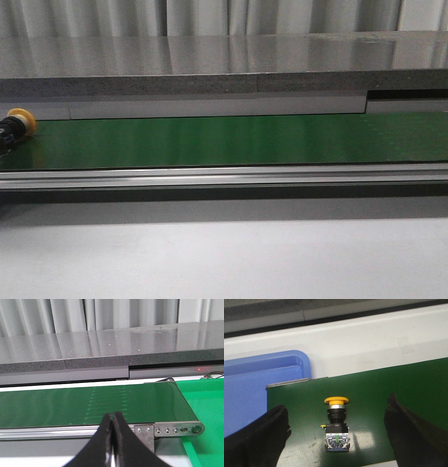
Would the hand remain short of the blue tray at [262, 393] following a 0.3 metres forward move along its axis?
Nope.
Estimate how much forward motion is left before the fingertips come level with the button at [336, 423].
0.117 metres.
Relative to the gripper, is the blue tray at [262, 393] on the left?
Yep.
